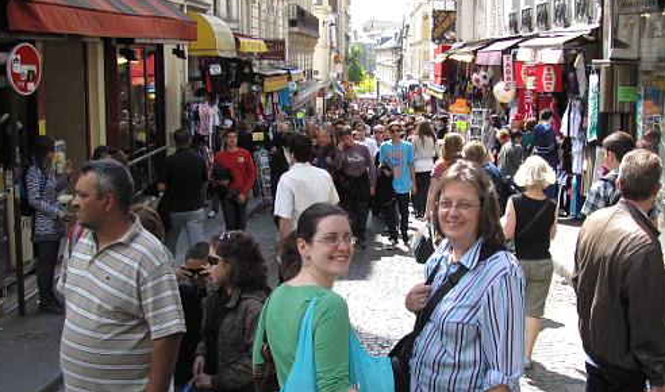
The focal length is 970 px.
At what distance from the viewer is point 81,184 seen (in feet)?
13.5

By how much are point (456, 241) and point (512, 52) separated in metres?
17.4

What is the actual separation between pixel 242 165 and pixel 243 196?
15.7 inches

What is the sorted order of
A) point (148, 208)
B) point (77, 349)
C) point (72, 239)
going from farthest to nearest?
point (72, 239) > point (148, 208) > point (77, 349)

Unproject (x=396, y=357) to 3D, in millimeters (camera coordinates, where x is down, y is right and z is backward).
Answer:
(639, 254, -3810)

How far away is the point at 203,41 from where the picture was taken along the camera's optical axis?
18.8 metres

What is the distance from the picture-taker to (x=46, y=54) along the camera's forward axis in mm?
14024

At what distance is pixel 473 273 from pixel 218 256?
1.60m

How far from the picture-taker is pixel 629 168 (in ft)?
15.2

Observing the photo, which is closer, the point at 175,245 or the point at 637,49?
the point at 175,245

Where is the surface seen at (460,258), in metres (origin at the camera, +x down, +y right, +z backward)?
(0.24, 0.49, -3.68)

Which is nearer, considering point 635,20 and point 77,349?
point 77,349

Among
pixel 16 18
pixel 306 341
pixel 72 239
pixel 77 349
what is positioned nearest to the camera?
pixel 306 341

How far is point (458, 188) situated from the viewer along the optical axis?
3.68 meters

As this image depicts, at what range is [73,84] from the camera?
14.3 metres

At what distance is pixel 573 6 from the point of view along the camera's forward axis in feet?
63.0

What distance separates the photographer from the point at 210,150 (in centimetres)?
2075

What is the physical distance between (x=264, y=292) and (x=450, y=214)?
1444 mm

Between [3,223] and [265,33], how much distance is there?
2683 cm

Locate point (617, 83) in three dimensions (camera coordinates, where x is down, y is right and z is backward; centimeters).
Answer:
(-173, 434, -1457)

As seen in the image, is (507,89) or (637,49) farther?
(507,89)

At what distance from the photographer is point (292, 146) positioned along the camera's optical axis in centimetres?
886

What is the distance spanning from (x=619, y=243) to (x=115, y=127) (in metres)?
12.2
